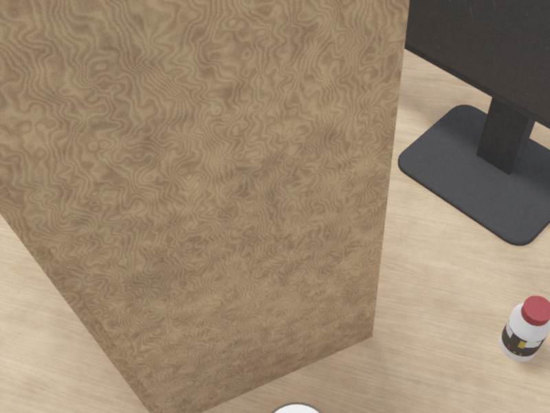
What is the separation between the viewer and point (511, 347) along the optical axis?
28.21 inches

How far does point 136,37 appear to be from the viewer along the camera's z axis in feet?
1.049

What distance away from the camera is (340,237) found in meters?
0.555

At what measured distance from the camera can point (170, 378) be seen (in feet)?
2.058

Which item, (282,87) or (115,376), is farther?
(115,376)

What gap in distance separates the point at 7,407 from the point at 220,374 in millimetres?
280

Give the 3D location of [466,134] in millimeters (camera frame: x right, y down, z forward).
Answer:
(283, -106, 928)

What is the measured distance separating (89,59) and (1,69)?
42 millimetres

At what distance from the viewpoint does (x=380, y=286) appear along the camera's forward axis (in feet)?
2.639

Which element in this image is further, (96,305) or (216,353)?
(216,353)

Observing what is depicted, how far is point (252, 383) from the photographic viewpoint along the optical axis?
72.2cm

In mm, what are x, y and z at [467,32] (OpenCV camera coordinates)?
(234, -211, 762)

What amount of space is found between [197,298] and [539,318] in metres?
0.370

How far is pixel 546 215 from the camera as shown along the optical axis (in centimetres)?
83.5

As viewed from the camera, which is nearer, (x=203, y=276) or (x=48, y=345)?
(x=203, y=276)

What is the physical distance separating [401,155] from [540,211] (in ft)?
0.665

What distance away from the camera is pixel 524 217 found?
836 millimetres
